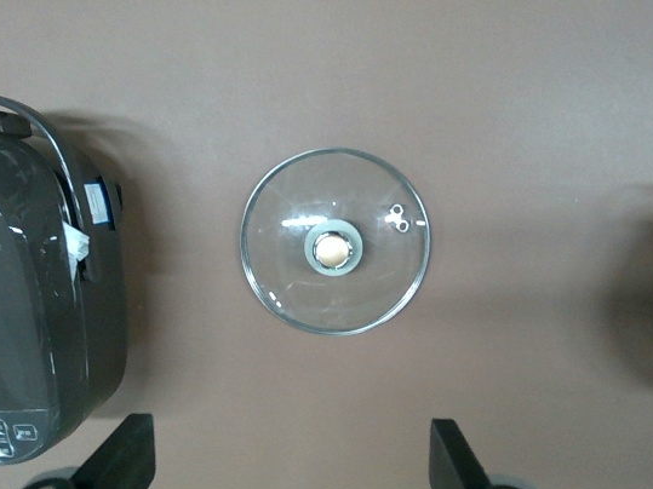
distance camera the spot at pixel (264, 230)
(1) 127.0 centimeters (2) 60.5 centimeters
(2)

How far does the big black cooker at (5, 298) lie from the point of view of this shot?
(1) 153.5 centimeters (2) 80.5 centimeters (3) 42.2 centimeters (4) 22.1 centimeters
(3)

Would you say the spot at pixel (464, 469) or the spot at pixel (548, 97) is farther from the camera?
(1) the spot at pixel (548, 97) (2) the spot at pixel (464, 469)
(1)

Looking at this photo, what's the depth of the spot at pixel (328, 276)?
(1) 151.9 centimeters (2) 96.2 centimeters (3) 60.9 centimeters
(3)

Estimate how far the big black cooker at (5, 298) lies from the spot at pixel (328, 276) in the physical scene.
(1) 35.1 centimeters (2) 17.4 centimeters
(1)

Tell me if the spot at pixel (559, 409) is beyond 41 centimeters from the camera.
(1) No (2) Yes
(2)

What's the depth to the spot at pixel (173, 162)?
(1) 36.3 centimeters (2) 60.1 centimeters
(2)

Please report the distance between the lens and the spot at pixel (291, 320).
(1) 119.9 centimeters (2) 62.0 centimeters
(2)

